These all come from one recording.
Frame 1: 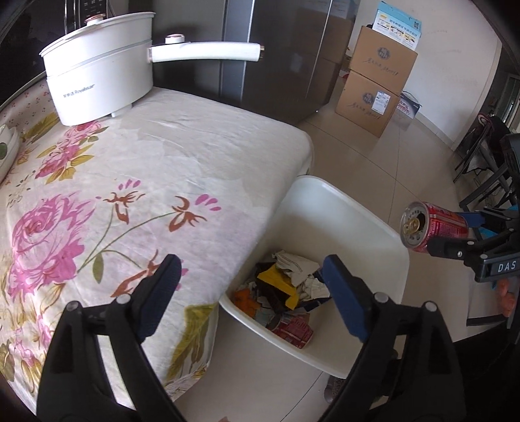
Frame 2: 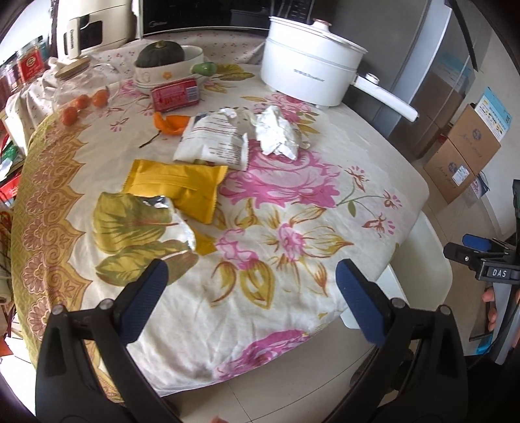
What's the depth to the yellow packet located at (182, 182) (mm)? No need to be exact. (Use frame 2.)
roughly 206 millimetres

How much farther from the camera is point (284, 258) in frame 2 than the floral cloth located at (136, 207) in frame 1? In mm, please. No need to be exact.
36 millimetres

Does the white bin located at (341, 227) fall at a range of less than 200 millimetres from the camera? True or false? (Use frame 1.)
false

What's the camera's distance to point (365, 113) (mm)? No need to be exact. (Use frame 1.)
roughly 929 millimetres

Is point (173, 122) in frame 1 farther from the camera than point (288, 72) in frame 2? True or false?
false

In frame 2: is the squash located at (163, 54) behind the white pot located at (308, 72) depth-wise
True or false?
false

